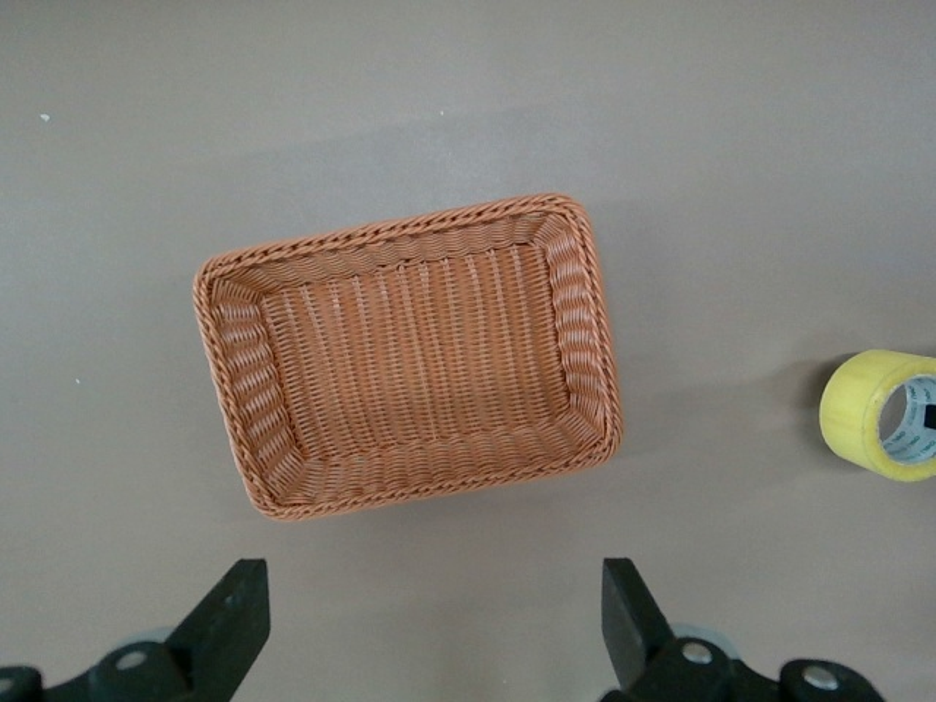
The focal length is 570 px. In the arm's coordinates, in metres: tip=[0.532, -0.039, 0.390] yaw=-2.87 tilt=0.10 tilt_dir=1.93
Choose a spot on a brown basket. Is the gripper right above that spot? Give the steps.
Brown basket: at (417, 357)
Where the gripper would land: (458, 348)
Offset right in the image ≈ -0.040 m
Offset up in the image ≈ -0.008 m
Image right, in the arm's axes = (cos(yaw), sin(yaw)) = (cos(-2.87), sin(-2.87)) = (-0.963, -0.268)
Image up, in the arm's axes = (-sin(yaw), cos(yaw)) = (0.268, -0.963)
Move = offset right * image right + offset up * image up = -0.040 * (-0.963, -0.268) + (-0.008) * (0.268, -0.963) = (0.036, 0.018) m
Target = tip + move = (0.532, -0.039) + (0.036, 0.018) = (0.568, -0.021) m
Distance to move = sqrt(0.036^2 + 0.018^2) = 0.040 m
Lined up (within 0.02 m)? 0.040 >= 0.02, so no
